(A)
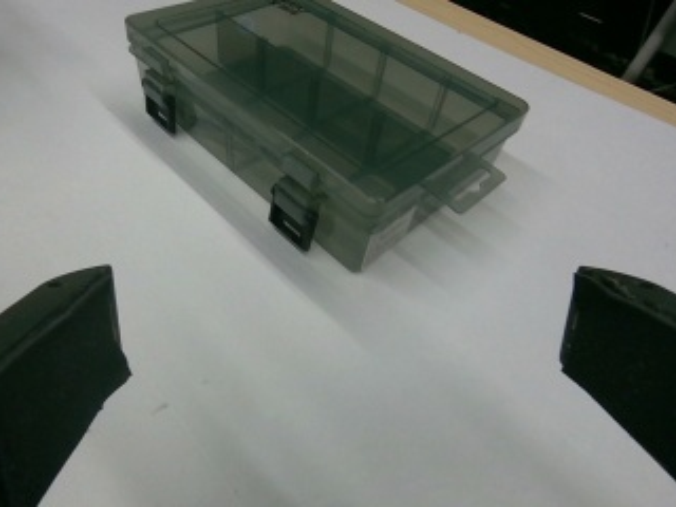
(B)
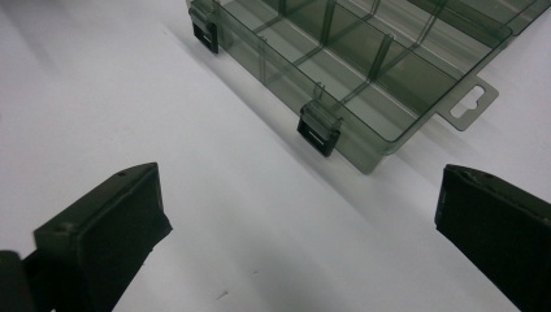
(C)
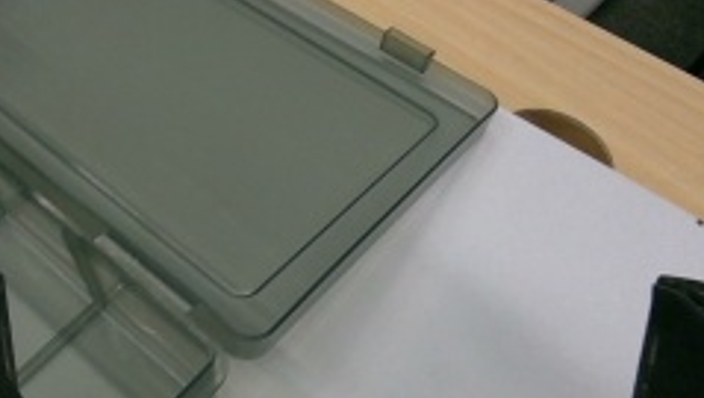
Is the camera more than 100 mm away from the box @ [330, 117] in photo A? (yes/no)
yes

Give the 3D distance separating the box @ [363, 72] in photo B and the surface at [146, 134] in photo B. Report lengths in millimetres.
~159 mm

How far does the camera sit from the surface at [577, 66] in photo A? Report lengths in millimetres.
~450 mm

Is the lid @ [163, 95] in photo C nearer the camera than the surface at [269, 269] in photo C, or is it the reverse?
the surface at [269, 269] in photo C

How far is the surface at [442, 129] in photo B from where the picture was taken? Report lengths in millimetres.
~192 mm

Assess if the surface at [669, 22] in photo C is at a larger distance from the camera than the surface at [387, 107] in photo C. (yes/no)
yes

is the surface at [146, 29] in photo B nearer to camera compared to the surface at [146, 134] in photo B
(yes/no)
no

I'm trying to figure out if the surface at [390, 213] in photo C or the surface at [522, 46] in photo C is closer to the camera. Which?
the surface at [390, 213] in photo C

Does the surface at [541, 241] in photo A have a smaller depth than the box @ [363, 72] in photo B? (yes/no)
no

